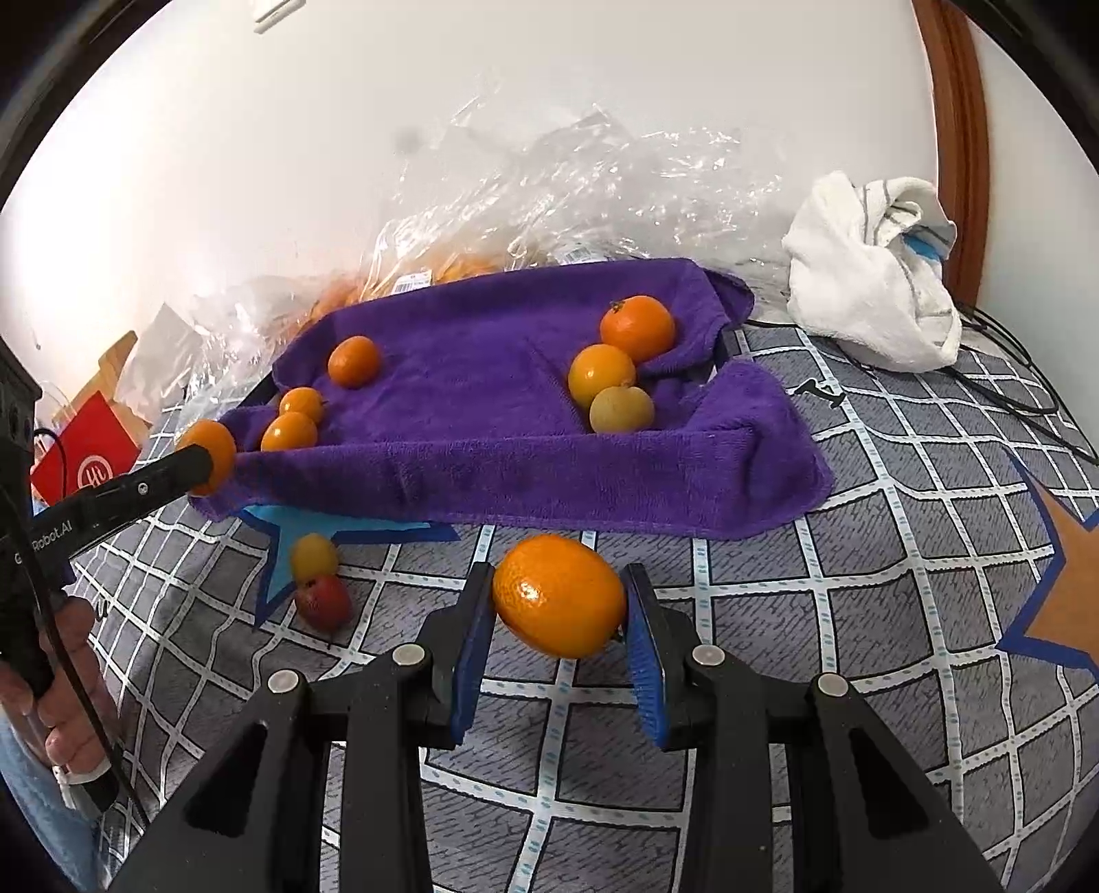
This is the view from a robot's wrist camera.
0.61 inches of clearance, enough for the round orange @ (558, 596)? no
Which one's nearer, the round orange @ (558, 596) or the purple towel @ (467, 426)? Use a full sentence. Checking the round orange @ (558, 596) against the purple towel @ (467, 426), the one with less depth is the round orange.
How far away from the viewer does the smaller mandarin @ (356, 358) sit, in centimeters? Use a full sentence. The camera sees the smaller mandarin @ (356, 358) at a depth of 27.4 centimeters.
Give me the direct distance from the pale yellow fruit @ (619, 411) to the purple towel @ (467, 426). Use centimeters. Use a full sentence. The 3D distance between the pale yellow fruit @ (619, 411) and the purple towel @ (467, 426) comes to 8.9 centimeters.
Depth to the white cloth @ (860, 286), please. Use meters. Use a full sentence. The estimated depth of the white cloth @ (860, 286) from the camera is 0.183 meters.
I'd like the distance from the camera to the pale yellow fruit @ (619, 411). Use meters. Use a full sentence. Measured from the camera, the pale yellow fruit @ (619, 411) is 0.180 meters away.
